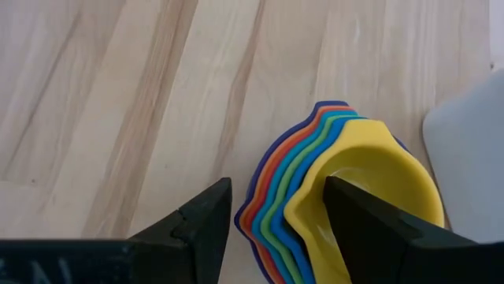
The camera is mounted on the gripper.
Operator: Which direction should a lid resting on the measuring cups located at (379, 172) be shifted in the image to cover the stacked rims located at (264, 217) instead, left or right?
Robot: Left.
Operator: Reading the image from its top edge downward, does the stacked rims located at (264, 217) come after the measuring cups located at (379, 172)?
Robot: Yes.
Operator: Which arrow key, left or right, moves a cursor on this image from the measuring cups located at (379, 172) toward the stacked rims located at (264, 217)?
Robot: Left.
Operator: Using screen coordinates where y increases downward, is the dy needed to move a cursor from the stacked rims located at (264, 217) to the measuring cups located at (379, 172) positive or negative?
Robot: Negative.
